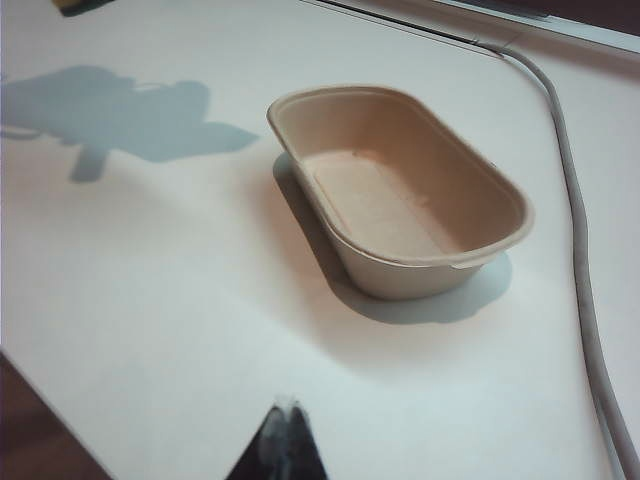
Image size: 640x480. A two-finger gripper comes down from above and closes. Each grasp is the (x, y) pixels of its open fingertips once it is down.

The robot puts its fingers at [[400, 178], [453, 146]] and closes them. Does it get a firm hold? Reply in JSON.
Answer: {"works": true}

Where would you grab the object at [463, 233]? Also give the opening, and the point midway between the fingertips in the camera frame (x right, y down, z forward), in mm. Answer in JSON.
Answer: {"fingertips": [[250, 195], [333, 185]], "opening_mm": 55, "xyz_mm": [-22, -32, 295]}

